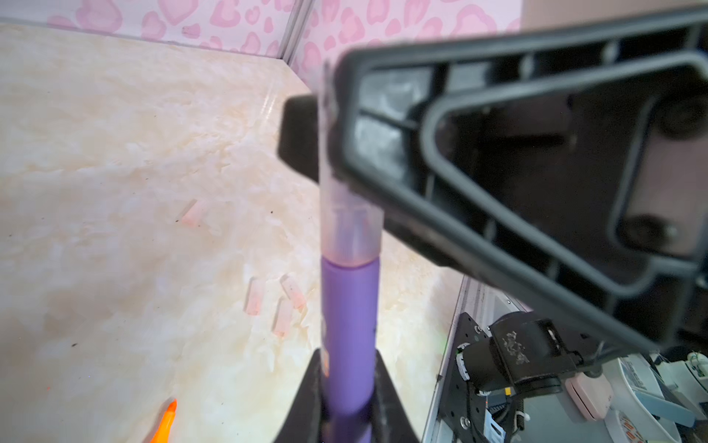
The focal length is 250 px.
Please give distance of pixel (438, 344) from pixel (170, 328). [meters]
Estimated: 0.372 meters.
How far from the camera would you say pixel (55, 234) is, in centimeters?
Depth: 22.3 centimeters.
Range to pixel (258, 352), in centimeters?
25.9 centimeters, roughly.
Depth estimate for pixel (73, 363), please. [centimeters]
It's about 18.8 centimeters away.
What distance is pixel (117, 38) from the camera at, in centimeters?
Somewhere near 39.6 centimeters.
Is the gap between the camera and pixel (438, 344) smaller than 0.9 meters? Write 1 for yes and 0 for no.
1
